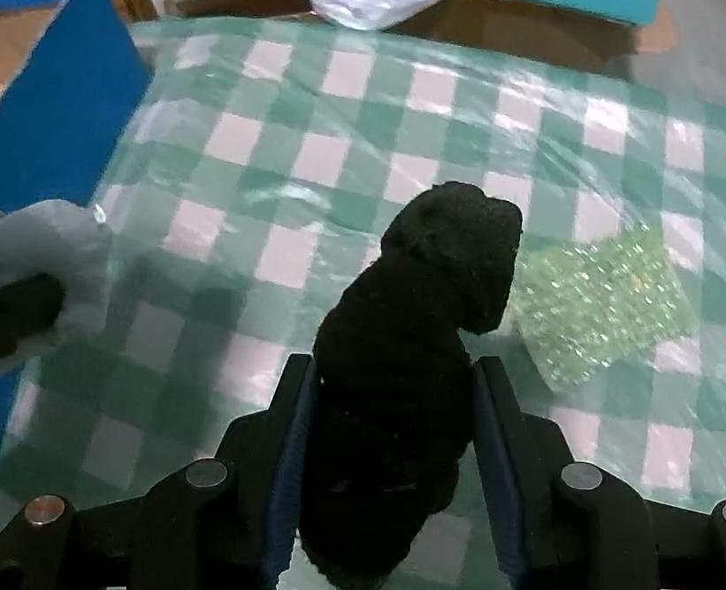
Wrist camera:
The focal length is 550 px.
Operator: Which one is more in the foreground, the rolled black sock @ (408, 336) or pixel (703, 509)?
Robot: The rolled black sock @ (408, 336).
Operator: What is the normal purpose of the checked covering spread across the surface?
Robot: It is normally used to protect a table or similar surface from spills and dirt.
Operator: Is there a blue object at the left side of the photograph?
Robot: Yes, there is a blue object at the left side.
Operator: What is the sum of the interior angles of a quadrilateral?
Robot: The interior angles of a quadrilateral sum to 360 degrees.
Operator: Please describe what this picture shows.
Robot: A dark, rolled fabric item lies between the two jaws of a gripper above a green and white checked plastic covering, with a shiny, translucent green item to its right and boxes around the edges.
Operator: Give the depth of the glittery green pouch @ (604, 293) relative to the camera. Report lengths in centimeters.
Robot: 28.8 centimeters.
